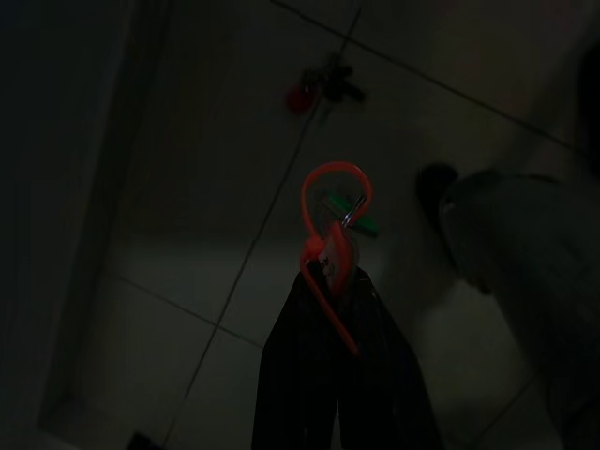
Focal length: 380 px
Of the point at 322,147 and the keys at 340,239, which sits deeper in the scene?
Probably the point at 322,147.
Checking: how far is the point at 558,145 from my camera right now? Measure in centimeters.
58.2 cm from the camera.
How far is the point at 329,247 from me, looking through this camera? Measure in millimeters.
Roughly 83 mm from the viewpoint.
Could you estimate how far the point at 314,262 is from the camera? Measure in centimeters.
Maybe 8.6 cm.
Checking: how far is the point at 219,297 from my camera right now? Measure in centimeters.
Depth: 78.8 cm.
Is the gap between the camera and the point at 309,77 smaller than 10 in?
nope
